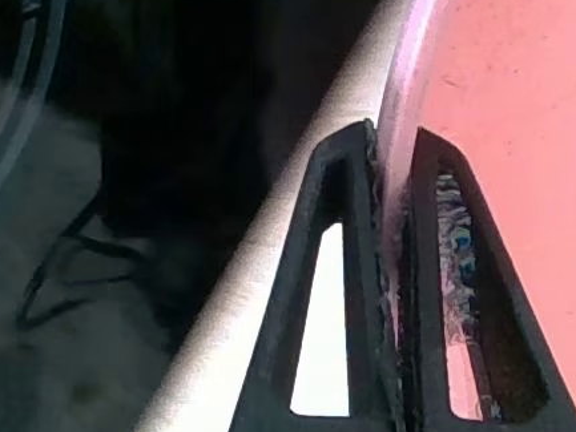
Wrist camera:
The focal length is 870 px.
> Please estimate how far point (103, 208) lies from point (100, 125). Give it in inches. Return JSON.
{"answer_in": 0.8}
> Distance of point (117, 103) from camera < 5.1 inches? Return JSON.
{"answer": false}
> Length of the straight line joining point (13, 338) and point (160, 359) in inches? Return JSON.
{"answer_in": 1.5}
> Distance of point (33, 174) relative to point (17, 371) in inches? Return JSON.
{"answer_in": 2.0}
> Please report the distance between the lens and point (100, 125). Give it in inches. Return JSON.
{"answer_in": 8.6}
> Give me the depth of point (33, 174). Give it in inches. Return JSON.
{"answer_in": 8.5}
> Let me know the depth of point (13, 338). Give it in inches. Return JSON.
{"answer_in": 8.8}
